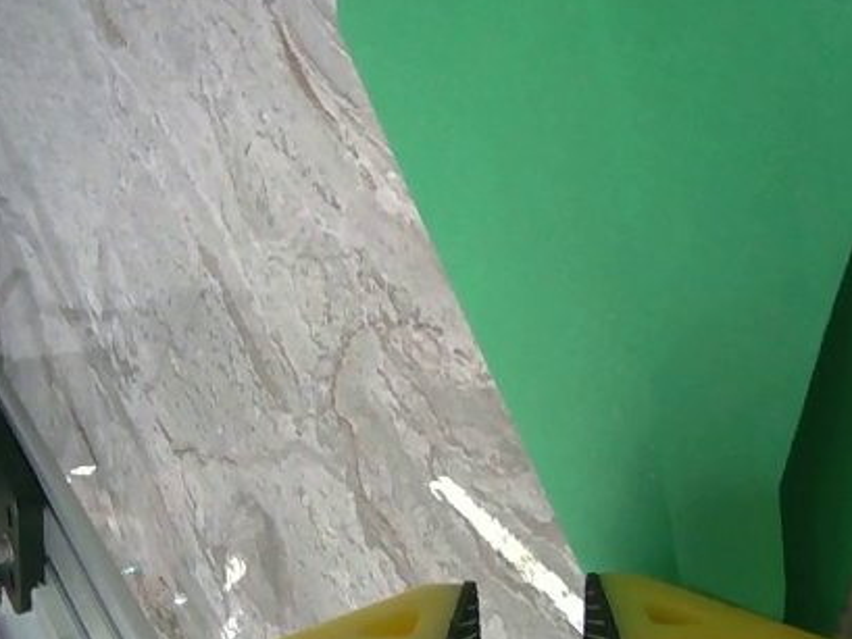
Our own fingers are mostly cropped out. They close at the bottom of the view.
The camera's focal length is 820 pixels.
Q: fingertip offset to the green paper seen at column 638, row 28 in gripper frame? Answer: Right: 11 millimetres, up: 62 millimetres, forward: 22 millimetres
